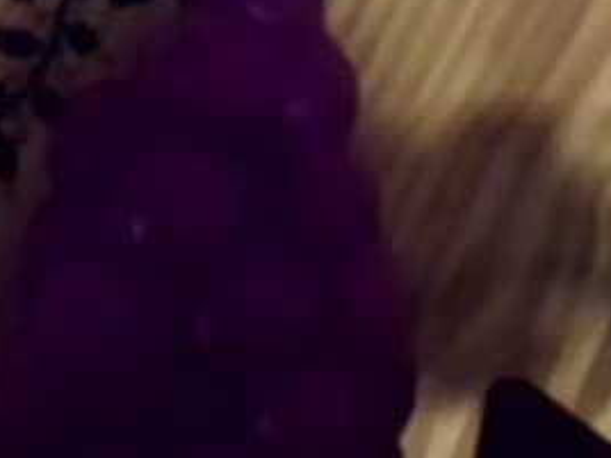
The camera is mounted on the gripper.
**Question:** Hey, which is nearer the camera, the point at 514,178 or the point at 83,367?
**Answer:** point at 83,367

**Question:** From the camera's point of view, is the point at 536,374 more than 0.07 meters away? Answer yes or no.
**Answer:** yes

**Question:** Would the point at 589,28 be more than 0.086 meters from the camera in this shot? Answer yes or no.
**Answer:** yes

